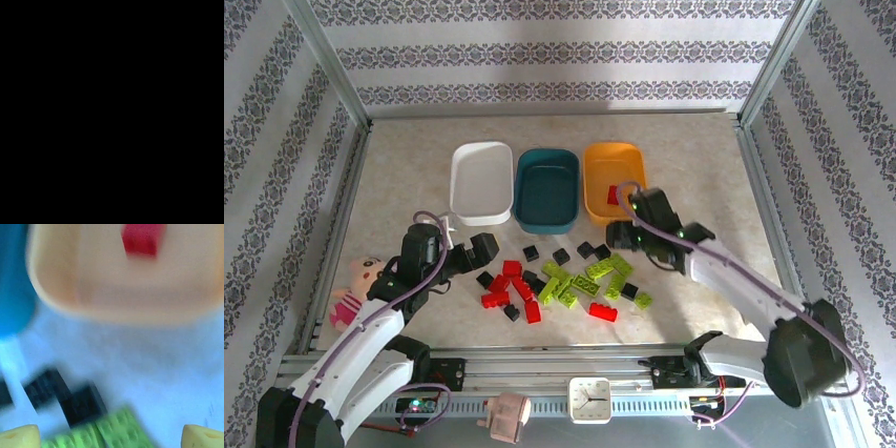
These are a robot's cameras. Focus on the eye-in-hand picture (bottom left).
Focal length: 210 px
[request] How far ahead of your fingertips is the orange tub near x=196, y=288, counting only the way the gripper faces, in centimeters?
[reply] 13
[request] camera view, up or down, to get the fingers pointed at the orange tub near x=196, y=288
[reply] up
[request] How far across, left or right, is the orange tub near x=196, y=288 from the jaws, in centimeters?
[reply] right by 8
